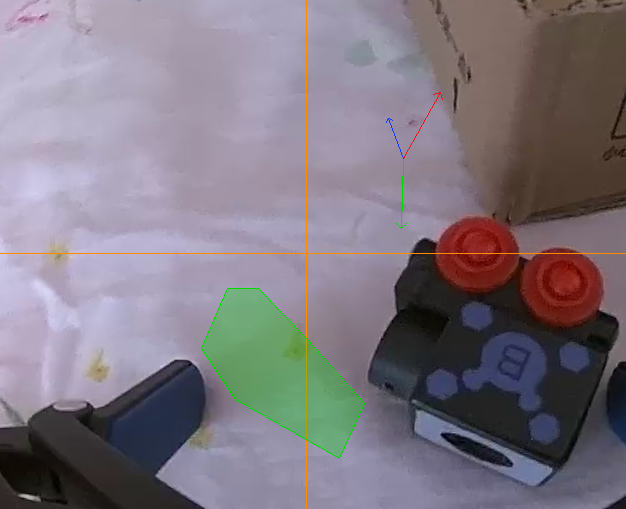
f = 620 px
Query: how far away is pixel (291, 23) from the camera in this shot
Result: 22.8 cm
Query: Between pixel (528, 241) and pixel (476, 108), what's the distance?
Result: 4.1 cm
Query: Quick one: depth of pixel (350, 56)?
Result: 21.4 cm
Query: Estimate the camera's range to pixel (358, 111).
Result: 19.9 cm
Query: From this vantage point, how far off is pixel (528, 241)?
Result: 16.6 cm
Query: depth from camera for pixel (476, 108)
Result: 15.5 cm
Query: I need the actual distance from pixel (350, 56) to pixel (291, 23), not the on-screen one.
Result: 3.1 cm
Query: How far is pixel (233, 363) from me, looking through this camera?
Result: 15.7 cm
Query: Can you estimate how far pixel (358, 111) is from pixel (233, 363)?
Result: 9.3 cm
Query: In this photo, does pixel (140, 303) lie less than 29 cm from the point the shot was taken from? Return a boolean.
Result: true
